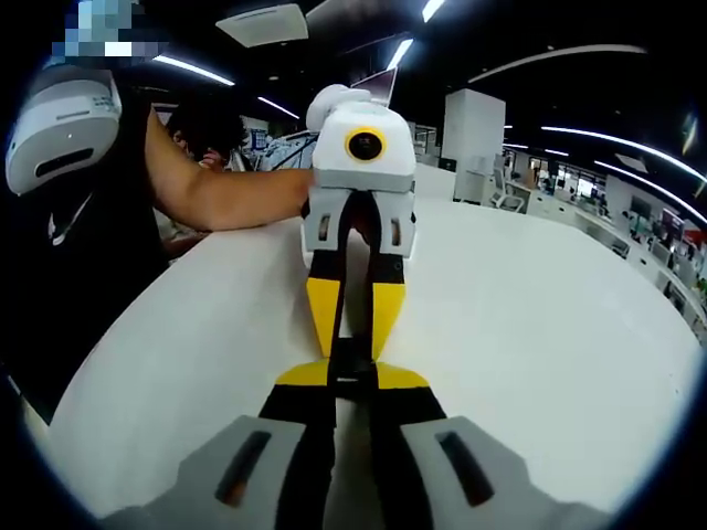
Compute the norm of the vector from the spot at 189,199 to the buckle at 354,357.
The vector from the spot at 189,199 to the buckle at 354,357 has a length of 32.5 cm.
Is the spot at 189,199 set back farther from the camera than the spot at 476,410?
yes
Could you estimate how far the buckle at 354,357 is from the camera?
The camera sees the buckle at 354,357 at a depth of 12.5 cm.
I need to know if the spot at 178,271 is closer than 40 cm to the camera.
yes
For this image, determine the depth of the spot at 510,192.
The range from the camera to the spot at 510,192 is 255.5 cm.
